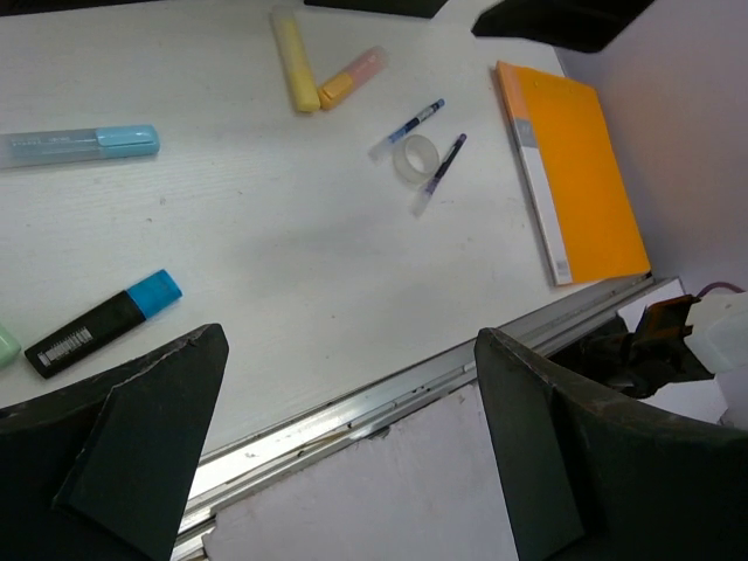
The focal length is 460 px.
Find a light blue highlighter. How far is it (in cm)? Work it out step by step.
Pixel: (82, 143)
Endpoints: (77, 130), (80, 161)
Size in the image = sqrt((80 - 77)^2 + (161 - 130)^2) = 31 px
True size: about 2.3 cm
Distance = focal length * true size / size in the image = 460 * 2.3 / 31 = 34.1 cm
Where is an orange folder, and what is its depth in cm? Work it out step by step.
Pixel: (579, 175)
Endpoints: (545, 72), (603, 279)
Size in the image = sqrt((603 - 545)^2 + (279 - 72)^2) = 215 px
True size: about 31.7 cm
Distance = focal length * true size / size in the image = 460 * 31.7 / 215 = 67.8 cm
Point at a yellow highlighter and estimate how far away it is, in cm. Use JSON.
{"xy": [296, 61], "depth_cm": 45.4}
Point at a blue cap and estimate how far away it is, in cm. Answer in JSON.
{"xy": [154, 293], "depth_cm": 34.1}
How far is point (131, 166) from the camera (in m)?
0.368
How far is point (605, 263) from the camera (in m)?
0.648
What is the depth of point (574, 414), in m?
0.079
